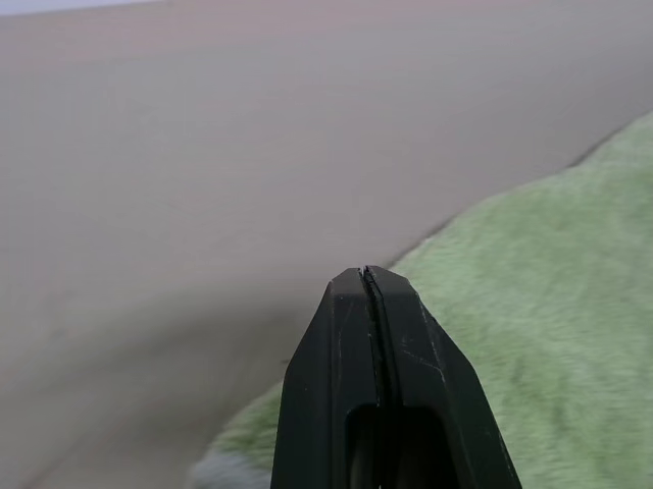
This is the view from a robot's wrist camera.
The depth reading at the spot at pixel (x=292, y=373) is 6.5 cm.
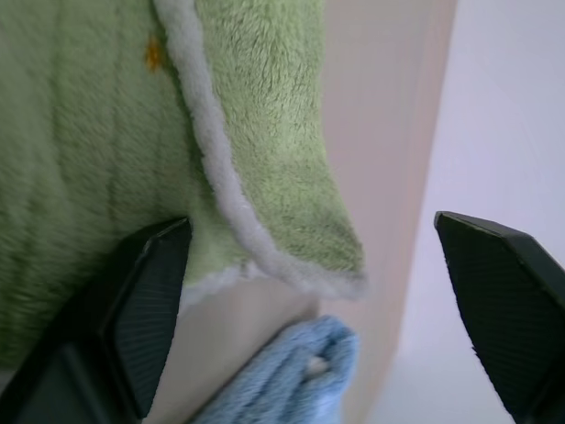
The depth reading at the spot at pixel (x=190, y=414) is 12.2 cm.
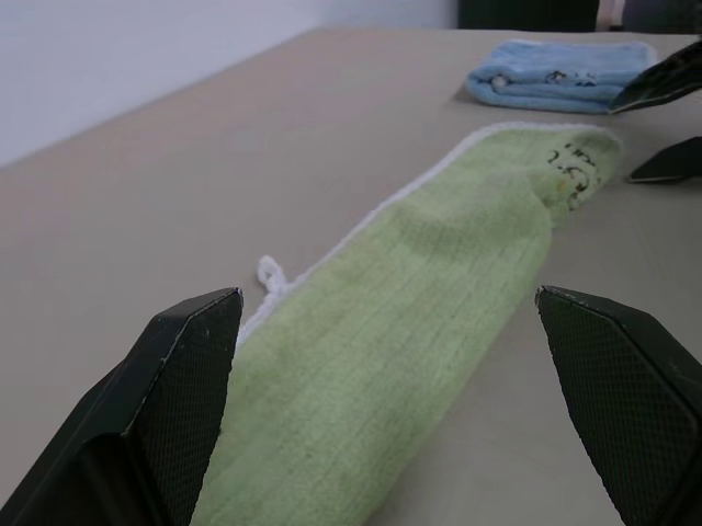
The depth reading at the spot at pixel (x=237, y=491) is 15.8 cm.
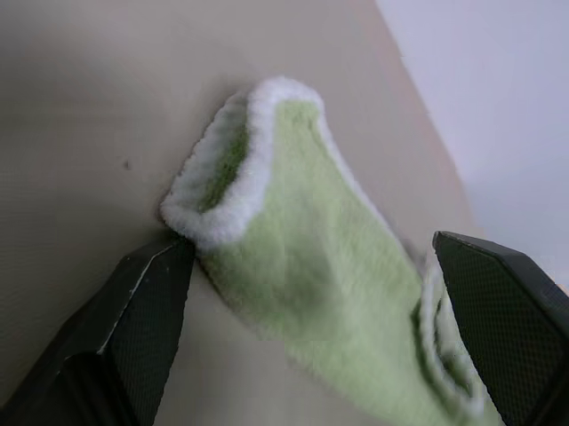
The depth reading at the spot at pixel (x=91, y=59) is 8.7 cm.
